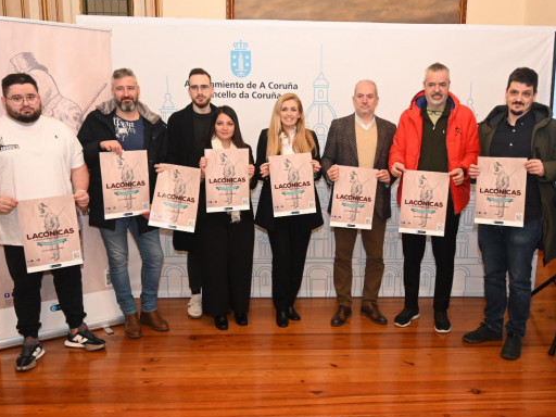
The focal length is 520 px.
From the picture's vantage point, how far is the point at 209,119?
326 cm

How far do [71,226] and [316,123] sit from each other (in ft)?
5.83

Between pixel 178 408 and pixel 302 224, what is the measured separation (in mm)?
1346

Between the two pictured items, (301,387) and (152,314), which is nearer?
(301,387)

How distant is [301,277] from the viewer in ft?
11.6

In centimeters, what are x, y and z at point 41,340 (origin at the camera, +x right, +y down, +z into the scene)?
(-142, 80, 332)

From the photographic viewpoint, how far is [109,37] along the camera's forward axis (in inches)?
134

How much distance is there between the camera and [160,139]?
3270mm

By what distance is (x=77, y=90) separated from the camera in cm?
327

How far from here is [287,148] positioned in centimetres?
327

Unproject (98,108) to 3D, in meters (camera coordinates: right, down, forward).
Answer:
(-1.04, -0.59, 3.15)

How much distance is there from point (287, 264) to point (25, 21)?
2077 mm

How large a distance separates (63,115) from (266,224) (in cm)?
136

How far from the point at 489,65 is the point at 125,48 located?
2.57 metres

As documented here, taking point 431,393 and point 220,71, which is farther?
point 220,71

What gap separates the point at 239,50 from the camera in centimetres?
371

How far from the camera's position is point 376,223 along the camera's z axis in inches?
133

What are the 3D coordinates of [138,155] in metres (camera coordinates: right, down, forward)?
(-0.81, -0.31, 3.16)

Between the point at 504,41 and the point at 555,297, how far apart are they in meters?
2.03

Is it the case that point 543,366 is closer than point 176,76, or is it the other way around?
point 543,366

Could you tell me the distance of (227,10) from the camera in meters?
6.09
